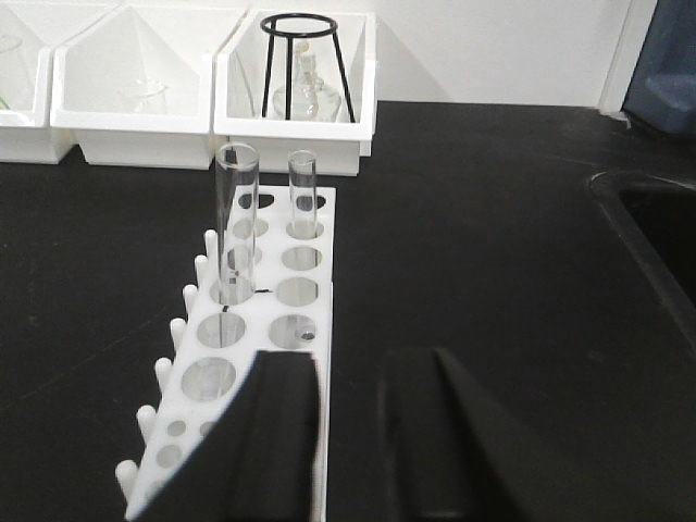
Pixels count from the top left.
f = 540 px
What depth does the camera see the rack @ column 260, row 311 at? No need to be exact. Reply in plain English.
It's 270 mm away.
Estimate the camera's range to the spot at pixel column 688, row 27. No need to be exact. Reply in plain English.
Roughly 651 mm.
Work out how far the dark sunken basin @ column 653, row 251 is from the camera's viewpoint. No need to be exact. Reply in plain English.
Estimated at 481 mm.
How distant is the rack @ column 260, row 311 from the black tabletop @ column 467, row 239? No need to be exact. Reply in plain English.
Around 268 mm, point to point.
